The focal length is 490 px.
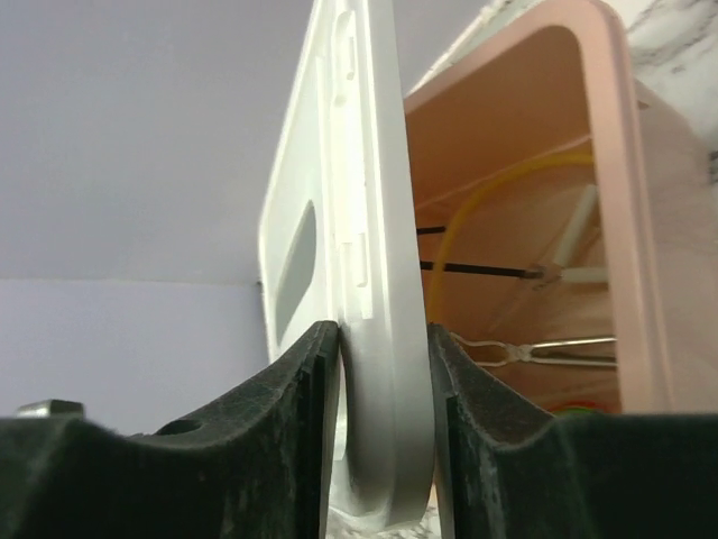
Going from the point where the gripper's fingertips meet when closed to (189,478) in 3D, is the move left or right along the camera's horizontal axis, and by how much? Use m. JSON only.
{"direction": "left", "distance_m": 0.024}

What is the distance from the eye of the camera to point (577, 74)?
21.8 cm

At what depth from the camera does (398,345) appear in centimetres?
12.3

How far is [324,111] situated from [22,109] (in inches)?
17.25

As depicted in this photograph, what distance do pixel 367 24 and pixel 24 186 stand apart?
0.56 metres

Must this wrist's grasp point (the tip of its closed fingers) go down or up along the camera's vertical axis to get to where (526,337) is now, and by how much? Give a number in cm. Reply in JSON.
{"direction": "down", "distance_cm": 3.1}

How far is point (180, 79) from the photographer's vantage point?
1.541ft

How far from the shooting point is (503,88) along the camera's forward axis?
233mm

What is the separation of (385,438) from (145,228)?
0.65 meters

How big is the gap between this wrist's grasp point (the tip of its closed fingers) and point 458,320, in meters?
0.27

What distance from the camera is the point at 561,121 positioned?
0.26 meters

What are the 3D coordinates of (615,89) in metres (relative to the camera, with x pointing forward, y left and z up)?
(0.167, -0.092, 0.065)

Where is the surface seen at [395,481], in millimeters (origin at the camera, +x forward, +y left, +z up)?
(117, -9, -51)

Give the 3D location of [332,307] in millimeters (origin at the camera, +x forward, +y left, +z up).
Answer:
(151, 8, -12)

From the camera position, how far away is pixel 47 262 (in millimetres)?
719

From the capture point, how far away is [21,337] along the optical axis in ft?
2.33

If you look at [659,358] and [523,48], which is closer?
[659,358]

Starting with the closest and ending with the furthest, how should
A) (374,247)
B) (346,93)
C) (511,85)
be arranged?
(374,247) < (346,93) < (511,85)

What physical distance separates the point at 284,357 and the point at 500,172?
26.6 centimetres

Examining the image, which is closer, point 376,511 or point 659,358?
point 376,511

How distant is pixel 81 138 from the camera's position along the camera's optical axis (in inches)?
20.43

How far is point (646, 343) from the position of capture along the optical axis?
151mm

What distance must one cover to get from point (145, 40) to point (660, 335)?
448 mm

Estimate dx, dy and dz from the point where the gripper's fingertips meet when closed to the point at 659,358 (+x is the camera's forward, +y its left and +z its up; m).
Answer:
(0.003, -0.091, -0.010)

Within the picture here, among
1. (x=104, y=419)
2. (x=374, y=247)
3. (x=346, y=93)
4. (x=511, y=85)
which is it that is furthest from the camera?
(x=104, y=419)

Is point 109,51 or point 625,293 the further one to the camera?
point 109,51

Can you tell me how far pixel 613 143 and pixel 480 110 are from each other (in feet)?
0.33
